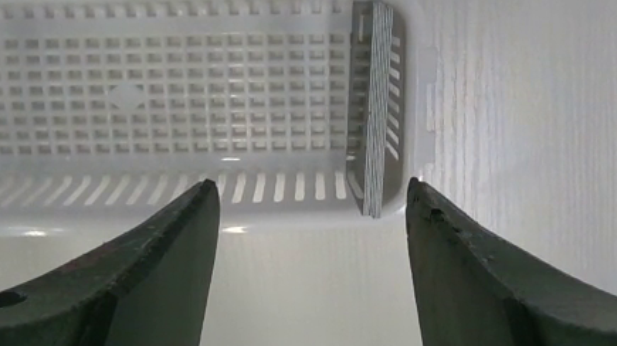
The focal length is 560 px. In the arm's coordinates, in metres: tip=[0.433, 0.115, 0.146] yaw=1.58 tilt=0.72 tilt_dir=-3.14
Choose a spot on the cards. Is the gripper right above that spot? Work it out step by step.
Cards: pixel (372, 107)
Spot straight below the gripper: (314, 120)
Gap right in the image: about 0.029 m
Gap up in the image: about 0.007 m
Image right, in the arm's axes = (cos(yaw), sin(yaw)) = (cos(1.58), sin(1.58)) = (-0.009, 1.000)
Image up, in the arm's axes = (-sin(yaw), cos(yaw)) = (-1.000, -0.009)
Move = gap right * image right + gap up * image up = 0.029 * (-0.009, 1.000) + 0.007 * (-1.000, -0.009) = (-0.007, 0.029) m
New position = tip + move = (0.433, 0.115) + (-0.007, 0.029) = (0.426, 0.144) m
Length of the move = sqrt((-0.007)^2 + 0.029^2) = 0.030 m
Lined up (within 0.02 m)? 0.030 >= 0.02, so no
